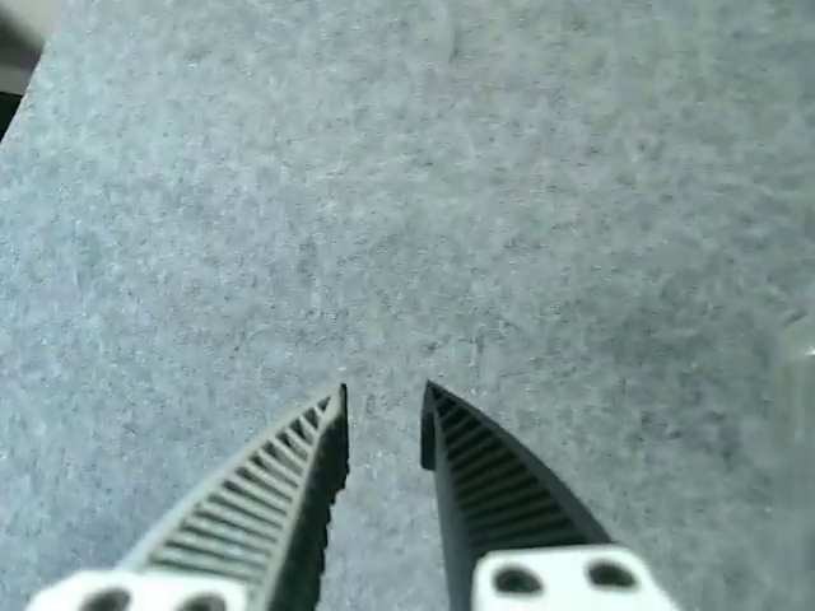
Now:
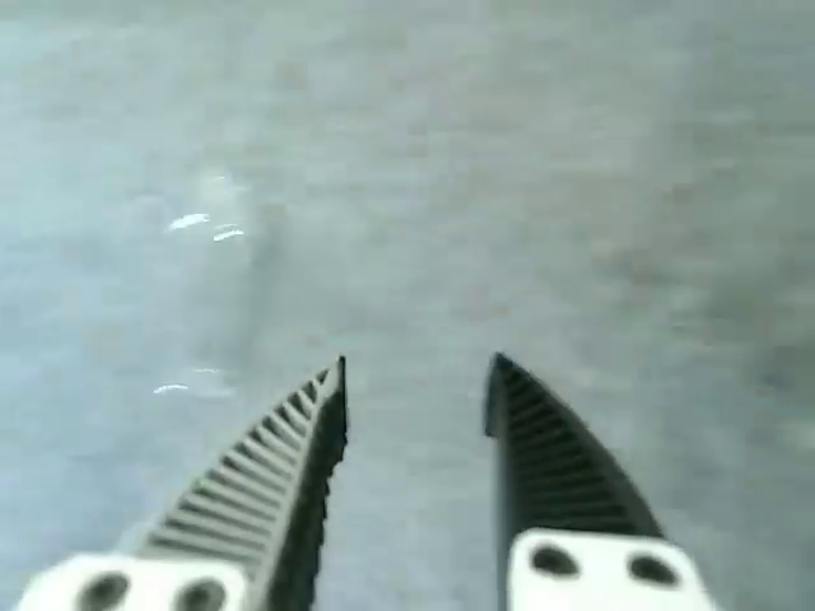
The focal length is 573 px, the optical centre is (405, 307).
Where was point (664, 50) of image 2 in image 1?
out of view
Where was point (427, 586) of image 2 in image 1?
out of view
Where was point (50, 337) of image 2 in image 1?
[130, 249]
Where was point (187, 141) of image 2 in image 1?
[319, 57]
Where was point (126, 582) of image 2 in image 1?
on the gripper
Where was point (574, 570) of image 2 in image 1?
on the gripper
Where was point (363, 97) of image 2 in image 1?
[537, 35]
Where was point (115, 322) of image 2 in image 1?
[204, 246]
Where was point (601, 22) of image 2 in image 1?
out of view
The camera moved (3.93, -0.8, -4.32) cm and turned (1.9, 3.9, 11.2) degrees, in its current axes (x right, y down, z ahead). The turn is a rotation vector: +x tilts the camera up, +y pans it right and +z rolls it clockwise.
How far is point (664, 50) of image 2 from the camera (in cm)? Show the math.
Match in image 1: out of view, so can't triangulate
Depth ≈ 27.1 cm
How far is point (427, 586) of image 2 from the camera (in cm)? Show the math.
Match in image 1: out of view, so can't triangulate
Depth ≈ 25.7 cm
